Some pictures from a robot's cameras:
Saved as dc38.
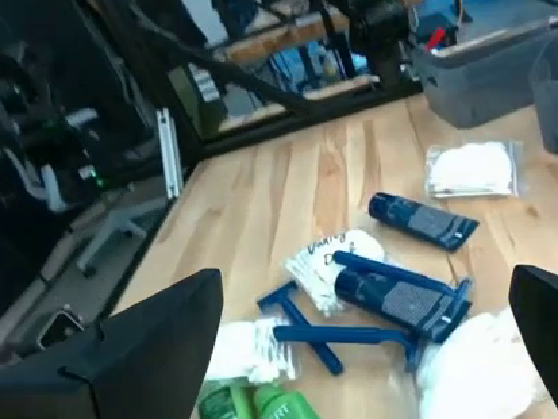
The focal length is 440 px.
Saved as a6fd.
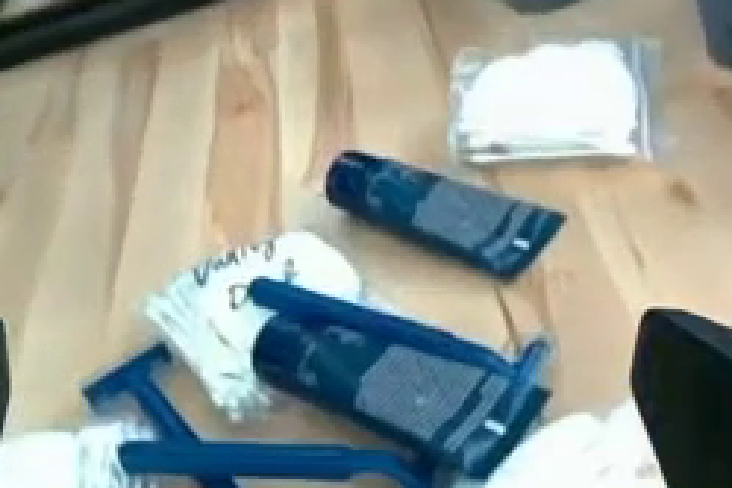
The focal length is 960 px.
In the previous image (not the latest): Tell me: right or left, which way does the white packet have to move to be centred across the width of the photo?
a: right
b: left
b
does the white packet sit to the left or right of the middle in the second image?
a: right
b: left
a
